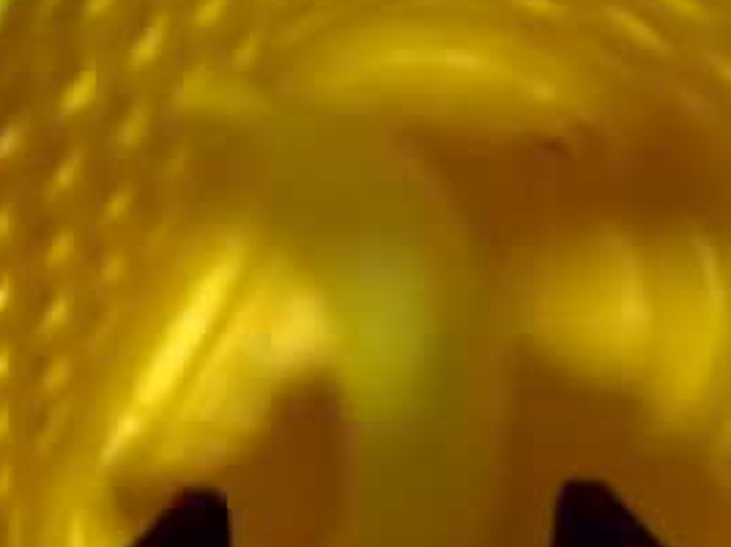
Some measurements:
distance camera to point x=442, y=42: 22.5 centimeters
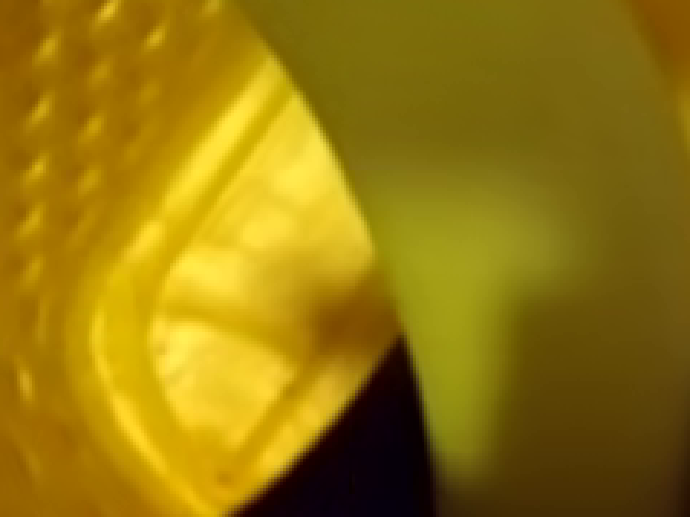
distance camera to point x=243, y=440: 29.4 centimeters
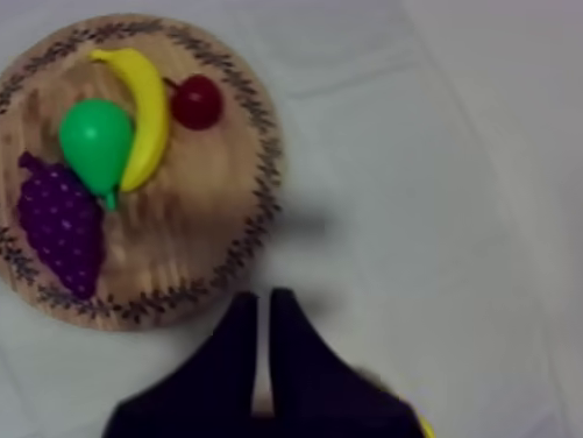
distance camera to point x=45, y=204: 32.2 centimeters
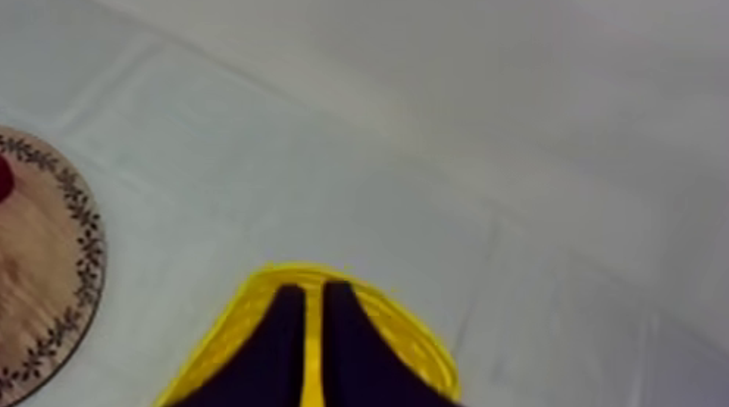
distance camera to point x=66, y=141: 52.7 centimeters
